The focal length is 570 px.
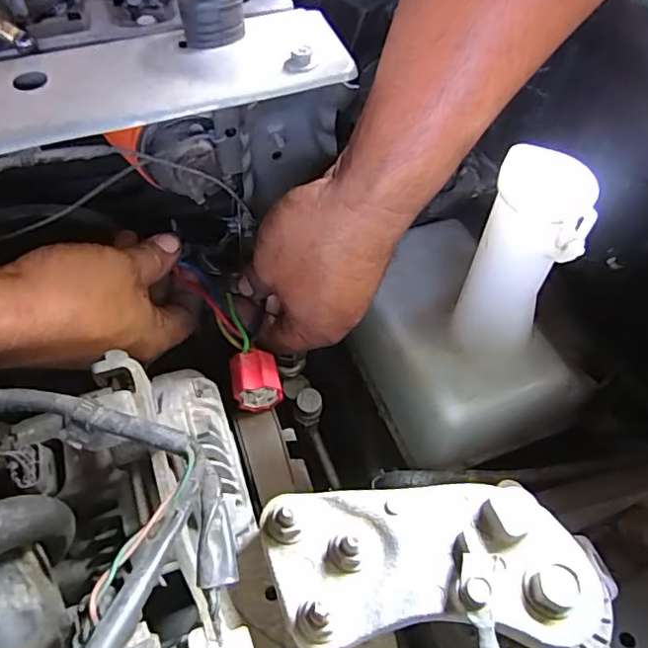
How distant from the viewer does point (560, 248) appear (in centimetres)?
26.3

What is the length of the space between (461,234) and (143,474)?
0.902 feet

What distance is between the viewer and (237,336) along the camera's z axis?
0.37 metres

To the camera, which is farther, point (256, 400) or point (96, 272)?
point (256, 400)

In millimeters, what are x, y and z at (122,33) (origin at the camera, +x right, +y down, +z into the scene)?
(-105, -152, 300)

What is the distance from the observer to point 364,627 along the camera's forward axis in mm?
236

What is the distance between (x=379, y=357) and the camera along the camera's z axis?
394 millimetres

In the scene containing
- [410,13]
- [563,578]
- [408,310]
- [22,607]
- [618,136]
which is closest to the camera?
[22,607]

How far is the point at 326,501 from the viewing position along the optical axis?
26.5cm

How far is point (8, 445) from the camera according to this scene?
0.32 metres

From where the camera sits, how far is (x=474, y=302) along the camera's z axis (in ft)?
1.02

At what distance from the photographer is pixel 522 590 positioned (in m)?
0.24

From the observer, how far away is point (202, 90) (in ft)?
0.88

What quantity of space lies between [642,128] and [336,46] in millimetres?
157

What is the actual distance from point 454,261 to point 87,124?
0.827 ft

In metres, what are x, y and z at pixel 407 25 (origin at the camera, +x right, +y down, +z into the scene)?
(0.039, -0.139, 0.266)

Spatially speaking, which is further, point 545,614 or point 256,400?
point 256,400

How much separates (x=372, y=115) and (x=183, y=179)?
0.564ft

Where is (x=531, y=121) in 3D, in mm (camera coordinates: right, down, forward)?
(122, -119, 336)

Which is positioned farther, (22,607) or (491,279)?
(491,279)

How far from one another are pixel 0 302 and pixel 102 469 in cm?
9.8

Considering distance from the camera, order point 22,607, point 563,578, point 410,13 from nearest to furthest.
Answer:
1. point 22,607
2. point 563,578
3. point 410,13

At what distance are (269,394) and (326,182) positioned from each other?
130 millimetres
